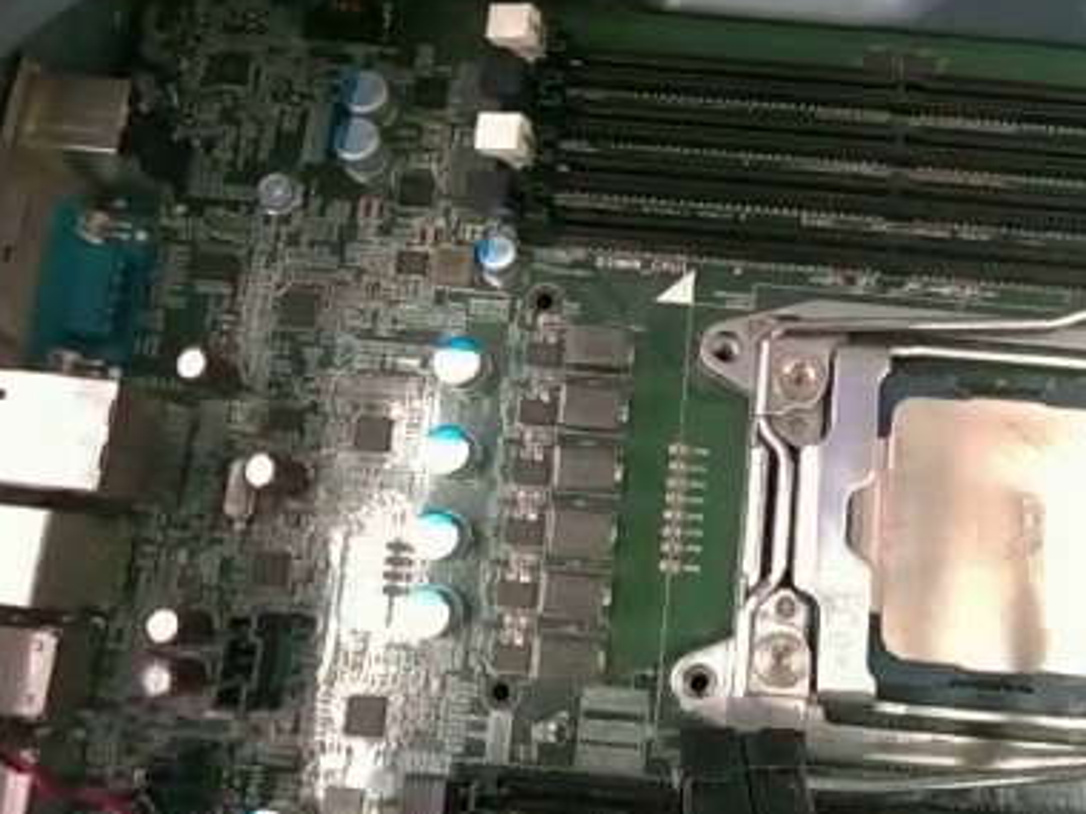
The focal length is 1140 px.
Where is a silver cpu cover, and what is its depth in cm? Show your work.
Pixel: (1001, 509)
Opposite edges: (985, 769), (998, 321)
Size in pixels = √((998 − 985)² + (769 − 321)²) = 448 px
Real size ≈ 7.4 cm
Distance from the camera = focal length × real size / size in pixels = 1140 × 7.4 / 448 = 18.8 cm
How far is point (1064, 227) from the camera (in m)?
0.199
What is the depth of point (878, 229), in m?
0.200
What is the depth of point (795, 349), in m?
0.191
